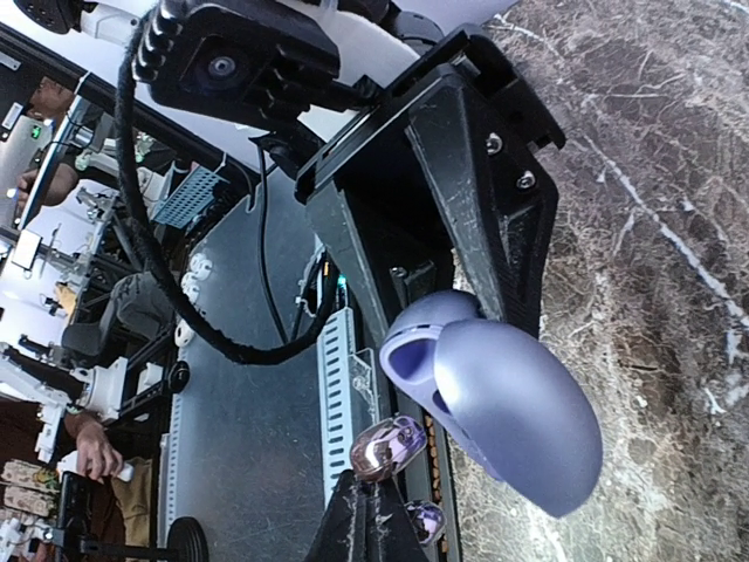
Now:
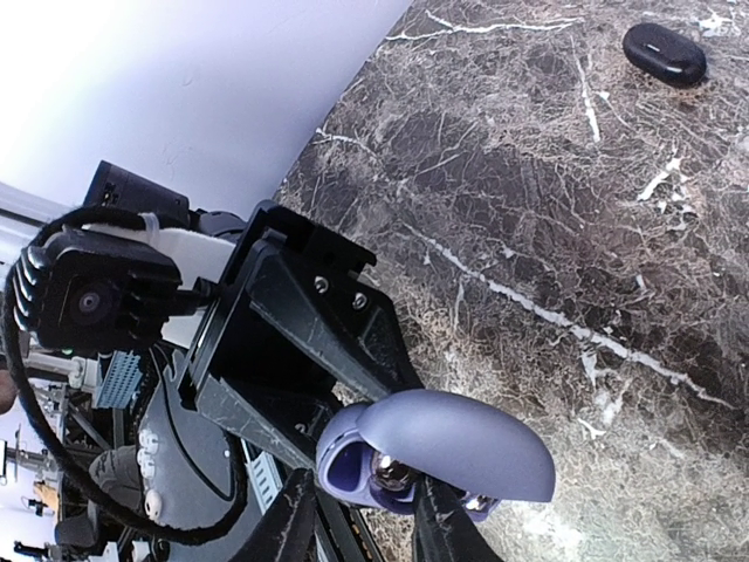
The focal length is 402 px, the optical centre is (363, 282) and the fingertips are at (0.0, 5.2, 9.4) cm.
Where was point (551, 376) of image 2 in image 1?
[696, 338]
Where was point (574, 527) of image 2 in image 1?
[662, 492]
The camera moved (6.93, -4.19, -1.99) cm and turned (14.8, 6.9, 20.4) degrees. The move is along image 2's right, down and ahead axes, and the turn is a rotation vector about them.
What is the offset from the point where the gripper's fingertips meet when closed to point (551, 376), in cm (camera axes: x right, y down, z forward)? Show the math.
Match in image 1: (696, 338)
Lens distortion: too large to triangulate
Depth by eye ≈ 21.5 cm
Right of the camera ≈ 11.1 cm
Down from the camera ≈ 5.6 cm
Offset = (right, down, depth) − fingertips = (11.1, 5.6, 21.5) − (0.0, 5.2, 9.4) = (11.1, 0.4, 12.1) cm
Would closing now pinch that exact spot? no
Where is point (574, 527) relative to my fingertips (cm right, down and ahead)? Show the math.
Match in image 1: (662, 492)
Lens distortion: too large to triangulate
Depth by eye ≈ 17.3 cm
Right of the camera ≈ 11.7 cm
Down from the camera ≈ 13.6 cm
Offset = (right, down, depth) − fingertips = (11.7, 13.6, 17.3) − (0.0, 5.2, 9.4) = (11.7, 8.4, 7.9) cm
Would closing now pinch that exact spot? no
